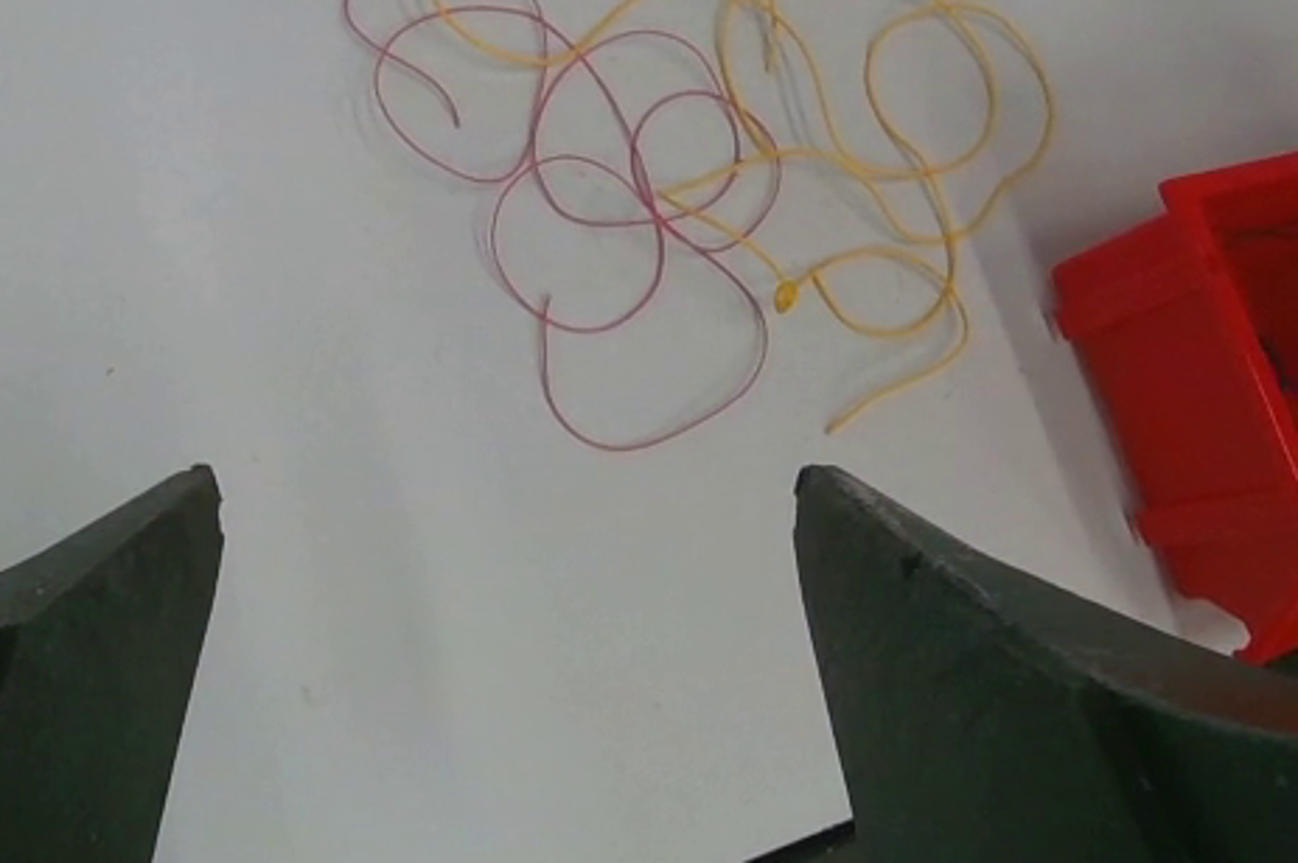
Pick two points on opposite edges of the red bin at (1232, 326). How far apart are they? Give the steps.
Real span ≈ 16.8 cm
Edges: (1229, 169), (1229, 609)
Span in pixels = 609 - 169 = 440 px
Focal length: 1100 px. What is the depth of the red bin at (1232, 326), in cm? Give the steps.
Distance = focal length * real span / span in pixels = 1100 * 16.8 / 440 = 42.0 cm
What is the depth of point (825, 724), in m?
0.392
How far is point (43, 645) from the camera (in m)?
0.094
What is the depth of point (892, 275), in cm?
45.2
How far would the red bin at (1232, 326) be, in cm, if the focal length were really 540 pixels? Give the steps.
Distance = focal length * real span / span in pixels = 540 * 16.8 / 440 = 20.6 cm
